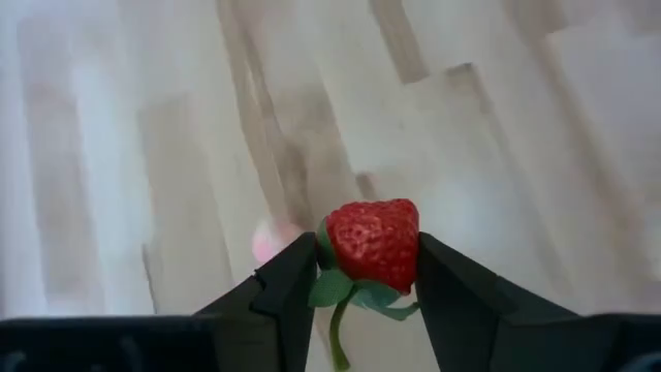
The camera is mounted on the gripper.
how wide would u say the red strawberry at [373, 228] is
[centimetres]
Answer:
about 2.5 centimetres
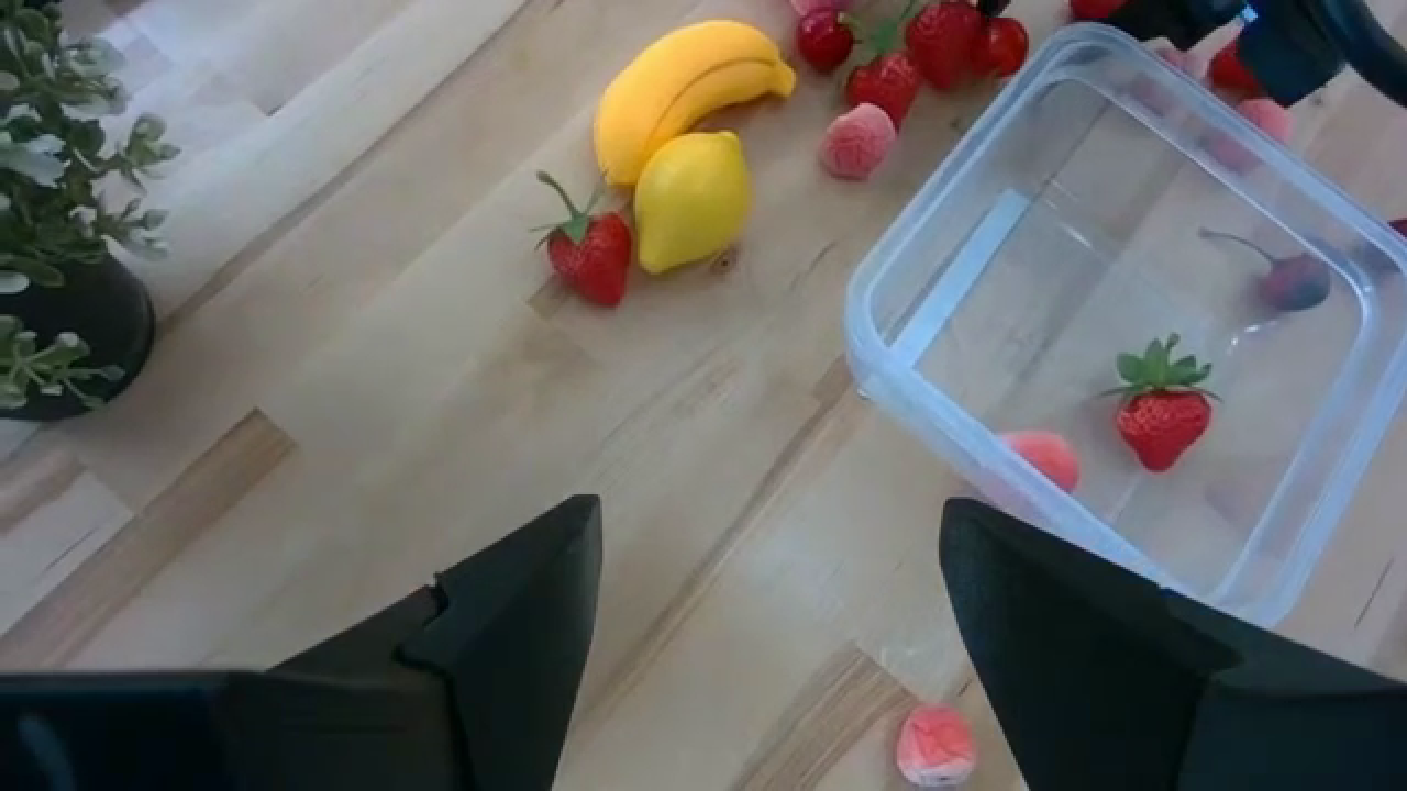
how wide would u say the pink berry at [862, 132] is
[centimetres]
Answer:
about 3.1 centimetres
